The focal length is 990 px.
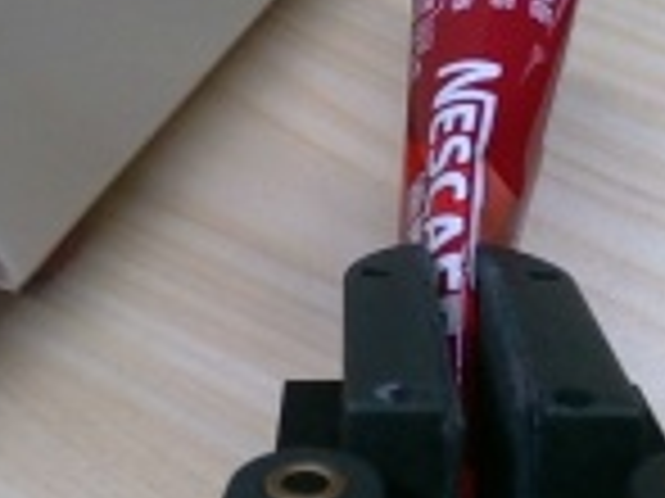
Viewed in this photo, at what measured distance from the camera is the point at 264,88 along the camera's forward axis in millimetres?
193

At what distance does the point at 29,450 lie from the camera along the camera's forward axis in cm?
15.7

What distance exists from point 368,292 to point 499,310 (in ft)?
0.041

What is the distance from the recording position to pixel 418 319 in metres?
0.087

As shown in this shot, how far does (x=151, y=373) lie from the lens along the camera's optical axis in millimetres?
163

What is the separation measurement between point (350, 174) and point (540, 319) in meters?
0.098

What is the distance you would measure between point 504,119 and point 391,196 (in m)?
0.066

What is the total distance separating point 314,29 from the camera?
0.656 feet

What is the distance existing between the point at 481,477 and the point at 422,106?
0.047m

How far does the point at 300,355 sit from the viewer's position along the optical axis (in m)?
0.163

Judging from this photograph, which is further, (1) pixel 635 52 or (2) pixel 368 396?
(1) pixel 635 52

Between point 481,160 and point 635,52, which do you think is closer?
point 481,160

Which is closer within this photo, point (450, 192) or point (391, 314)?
point (391, 314)

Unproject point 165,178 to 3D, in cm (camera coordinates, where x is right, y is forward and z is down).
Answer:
(-3.1, 18.3, -1.3)

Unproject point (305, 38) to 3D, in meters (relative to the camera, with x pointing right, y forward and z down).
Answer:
(-0.005, 0.199, -0.042)

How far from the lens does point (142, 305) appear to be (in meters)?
0.169

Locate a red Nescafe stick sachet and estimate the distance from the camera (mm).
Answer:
(490, 83), 114 mm

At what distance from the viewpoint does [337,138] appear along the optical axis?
0.186 meters
